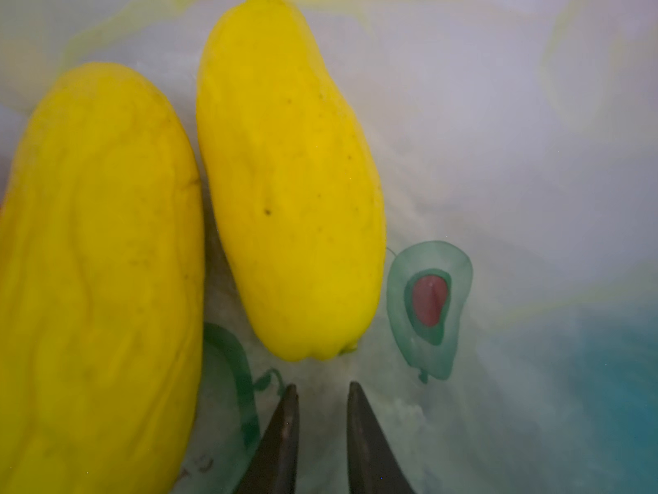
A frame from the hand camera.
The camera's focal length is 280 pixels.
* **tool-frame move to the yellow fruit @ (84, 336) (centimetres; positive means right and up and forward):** -4.6, 4.7, -2.0
